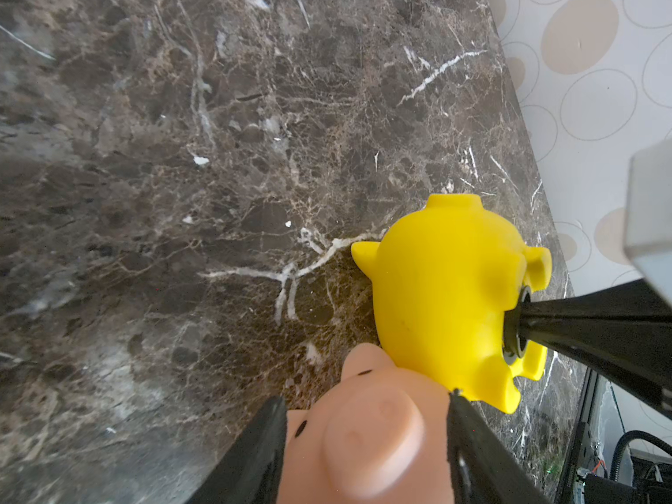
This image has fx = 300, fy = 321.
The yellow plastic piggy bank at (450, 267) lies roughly 3.1 in from the fingertips.
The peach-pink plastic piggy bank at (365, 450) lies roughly 0.6 in from the fingertips.
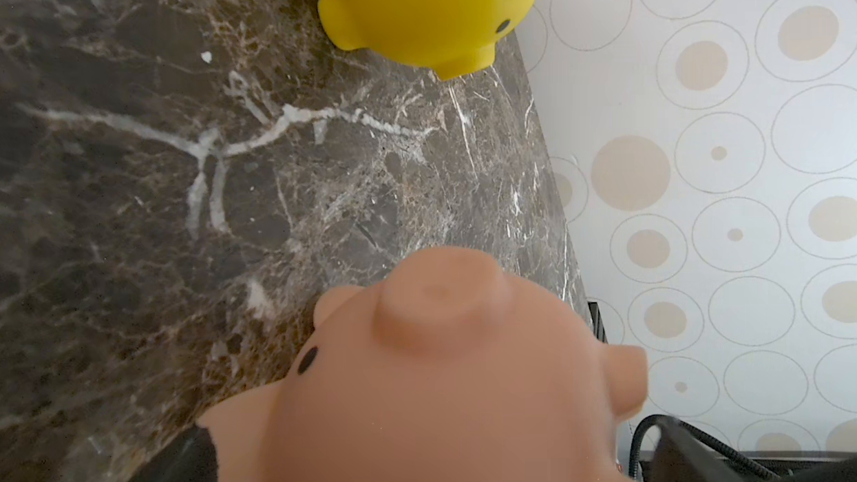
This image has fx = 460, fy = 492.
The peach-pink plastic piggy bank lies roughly 0.3 in from the fingertips.
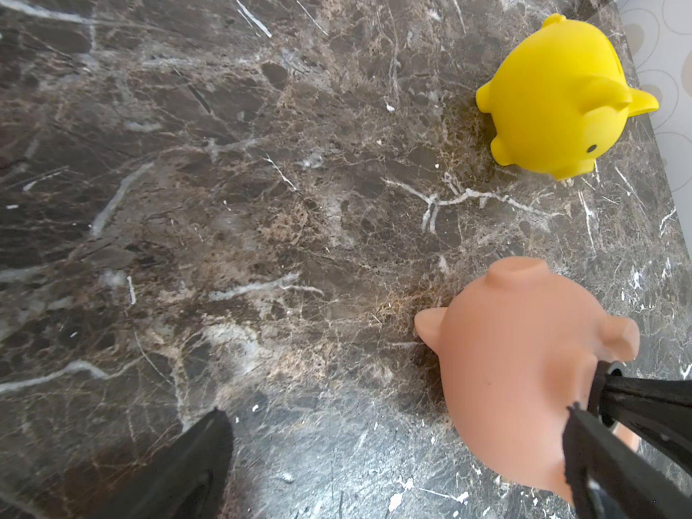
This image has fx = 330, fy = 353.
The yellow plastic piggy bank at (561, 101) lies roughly 9.9 in from the fingertips.
